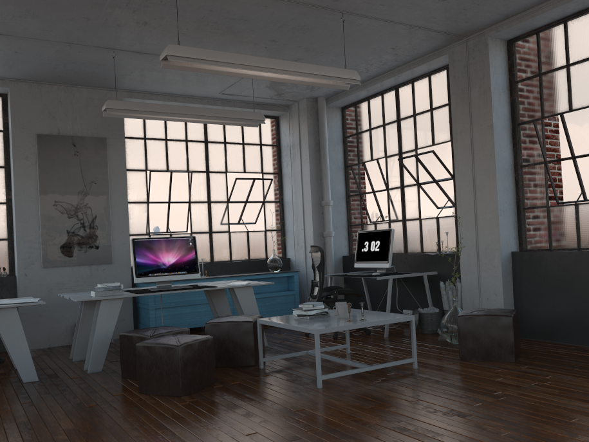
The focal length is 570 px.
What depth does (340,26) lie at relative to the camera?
5.79m

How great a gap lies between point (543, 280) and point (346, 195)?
361 centimetres

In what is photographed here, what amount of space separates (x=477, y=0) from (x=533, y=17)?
65 cm

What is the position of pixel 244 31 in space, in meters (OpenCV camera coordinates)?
(-0.50, -1.90, 5.78)

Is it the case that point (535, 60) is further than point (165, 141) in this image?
No

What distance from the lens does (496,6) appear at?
5.49m

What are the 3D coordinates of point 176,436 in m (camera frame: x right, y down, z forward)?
(-0.69, 1.26, 3.31)

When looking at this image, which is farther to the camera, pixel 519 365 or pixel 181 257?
pixel 181 257

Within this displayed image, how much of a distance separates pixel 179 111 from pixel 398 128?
9.83ft

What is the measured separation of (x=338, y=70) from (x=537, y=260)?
2.75 m

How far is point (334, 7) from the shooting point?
532 centimetres

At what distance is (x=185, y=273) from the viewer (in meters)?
6.17

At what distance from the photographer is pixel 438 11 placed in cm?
555

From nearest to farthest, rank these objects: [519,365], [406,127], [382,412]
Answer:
[382,412] → [519,365] → [406,127]

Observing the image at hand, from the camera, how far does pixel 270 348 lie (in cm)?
609

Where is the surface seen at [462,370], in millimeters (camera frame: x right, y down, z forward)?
(1358, 1213, 4586)

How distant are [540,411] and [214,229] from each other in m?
5.84

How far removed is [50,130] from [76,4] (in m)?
2.55

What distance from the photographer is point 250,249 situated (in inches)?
346

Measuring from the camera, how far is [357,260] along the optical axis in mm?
7402

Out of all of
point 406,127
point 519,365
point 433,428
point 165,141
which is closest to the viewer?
point 433,428

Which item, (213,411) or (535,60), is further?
(535,60)

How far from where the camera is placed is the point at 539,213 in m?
5.91
